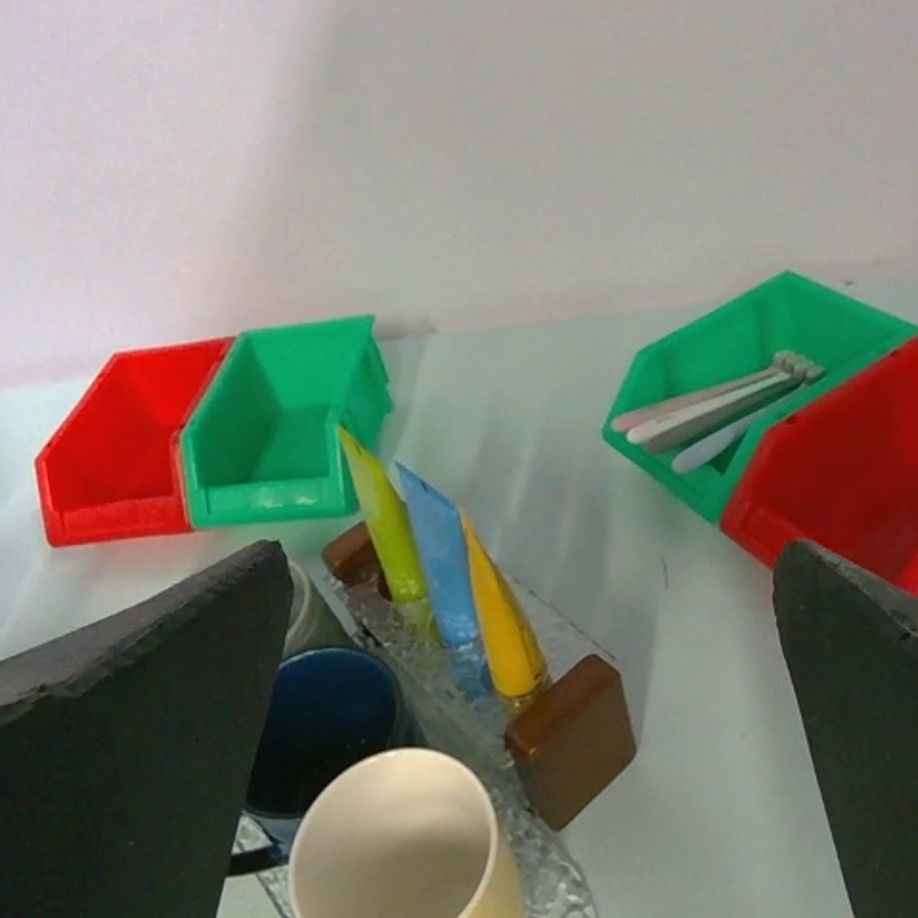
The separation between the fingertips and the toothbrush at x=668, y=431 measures 39.1 centimeters.
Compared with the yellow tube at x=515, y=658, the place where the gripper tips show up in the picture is higher.
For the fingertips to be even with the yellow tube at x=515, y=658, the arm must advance 8.6 centimeters.
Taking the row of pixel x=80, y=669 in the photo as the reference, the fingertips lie above it.
